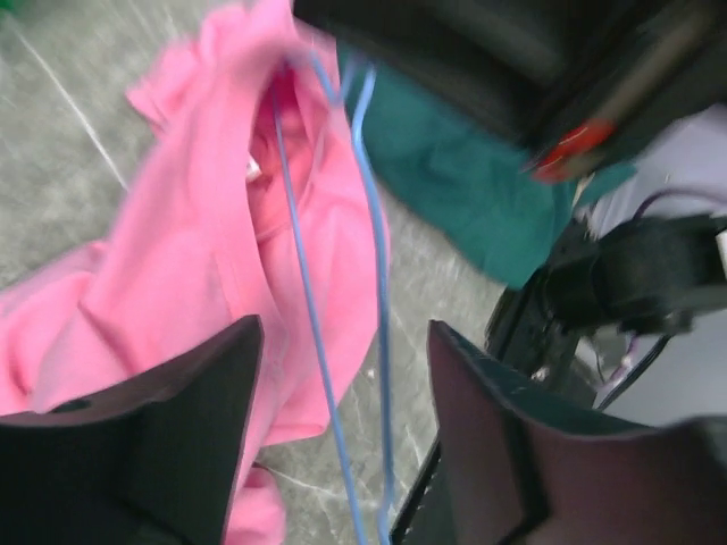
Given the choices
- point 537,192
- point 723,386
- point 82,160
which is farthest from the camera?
point 723,386

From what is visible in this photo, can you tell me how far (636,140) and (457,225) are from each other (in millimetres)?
279

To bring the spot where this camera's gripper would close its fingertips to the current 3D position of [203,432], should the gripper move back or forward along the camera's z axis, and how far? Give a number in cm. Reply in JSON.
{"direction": "back", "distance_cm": 5.0}

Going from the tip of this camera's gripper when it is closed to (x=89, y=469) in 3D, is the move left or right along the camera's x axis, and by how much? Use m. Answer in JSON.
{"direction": "left", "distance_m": 0.030}

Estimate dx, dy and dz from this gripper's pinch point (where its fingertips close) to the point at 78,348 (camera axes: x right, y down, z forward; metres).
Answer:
(-0.126, 0.016, 0.056)

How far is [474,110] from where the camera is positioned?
0.130 m

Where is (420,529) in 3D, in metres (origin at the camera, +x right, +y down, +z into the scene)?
(0.043, 0.186, 0.323)

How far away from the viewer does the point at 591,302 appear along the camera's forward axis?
367 mm

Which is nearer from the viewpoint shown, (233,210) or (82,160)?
(233,210)

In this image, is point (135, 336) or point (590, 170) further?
point (135, 336)

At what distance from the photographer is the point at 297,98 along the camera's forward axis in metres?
0.306

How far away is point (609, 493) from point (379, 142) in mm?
348

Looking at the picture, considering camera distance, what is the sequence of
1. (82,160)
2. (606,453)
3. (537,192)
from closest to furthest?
(606,453) < (82,160) < (537,192)

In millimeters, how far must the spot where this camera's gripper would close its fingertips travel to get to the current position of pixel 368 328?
165

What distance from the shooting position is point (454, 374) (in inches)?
4.41

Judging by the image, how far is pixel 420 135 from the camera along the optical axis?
37.6 centimetres

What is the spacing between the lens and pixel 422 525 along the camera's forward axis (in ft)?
1.062

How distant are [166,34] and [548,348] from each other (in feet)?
1.359

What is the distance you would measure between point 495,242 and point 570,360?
0.135 meters

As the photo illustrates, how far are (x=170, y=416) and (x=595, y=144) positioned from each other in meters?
0.119

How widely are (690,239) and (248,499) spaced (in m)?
0.328

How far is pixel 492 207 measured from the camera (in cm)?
39.5

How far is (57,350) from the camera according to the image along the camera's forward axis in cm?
20.3

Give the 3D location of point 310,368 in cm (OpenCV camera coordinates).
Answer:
(-3.2, 5.8, 27.7)

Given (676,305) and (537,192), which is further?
(537,192)

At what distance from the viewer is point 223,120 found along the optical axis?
247 millimetres

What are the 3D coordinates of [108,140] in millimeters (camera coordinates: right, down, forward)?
(-174, -93, 303)
